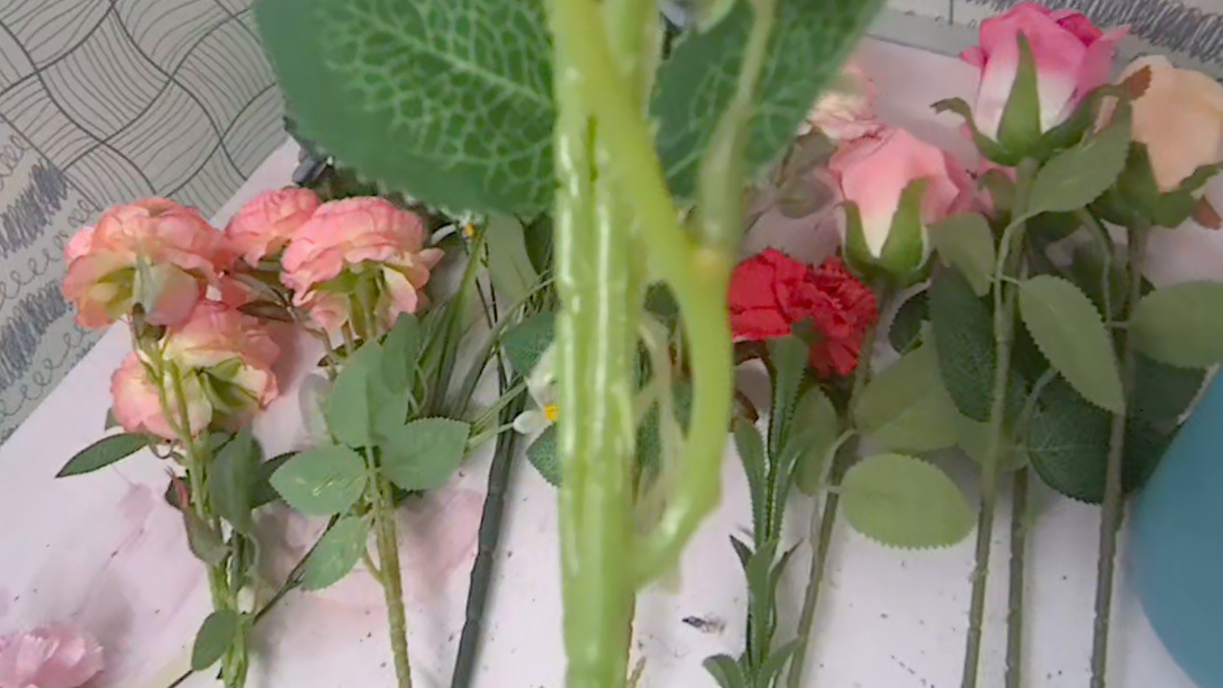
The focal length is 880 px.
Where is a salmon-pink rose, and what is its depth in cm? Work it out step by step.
Position in the image: (145, 260)
Edges: (147, 199), (150, 320)
Size in the image = √((150 − 147)² + (320 − 199)²) = 121 px
True size ≈ 5.4 cm
Distance from the camera = focal length × true size ÷ size in the image = 880 × 5.4 ÷ 121 = 39.3 cm
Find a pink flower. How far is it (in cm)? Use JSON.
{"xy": [33, 663], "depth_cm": 37.6}
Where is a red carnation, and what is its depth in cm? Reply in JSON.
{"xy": [782, 293], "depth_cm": 33.0}
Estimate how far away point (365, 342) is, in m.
0.431
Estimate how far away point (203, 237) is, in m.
0.433
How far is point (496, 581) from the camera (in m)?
0.373
